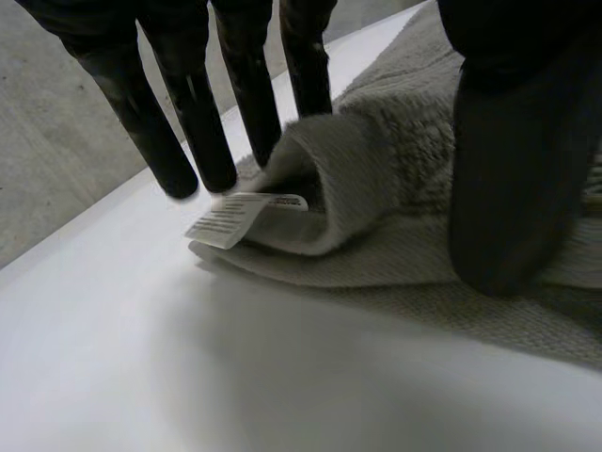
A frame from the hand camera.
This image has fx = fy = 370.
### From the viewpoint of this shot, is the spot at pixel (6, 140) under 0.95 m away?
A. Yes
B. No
A. Yes

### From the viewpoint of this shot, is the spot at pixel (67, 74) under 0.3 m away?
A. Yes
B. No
B. No

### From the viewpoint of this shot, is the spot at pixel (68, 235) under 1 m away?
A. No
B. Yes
B. Yes

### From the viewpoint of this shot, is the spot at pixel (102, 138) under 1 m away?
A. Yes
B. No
A. Yes

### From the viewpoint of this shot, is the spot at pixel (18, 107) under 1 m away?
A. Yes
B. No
A. Yes

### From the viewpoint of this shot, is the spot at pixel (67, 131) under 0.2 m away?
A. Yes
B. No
B. No

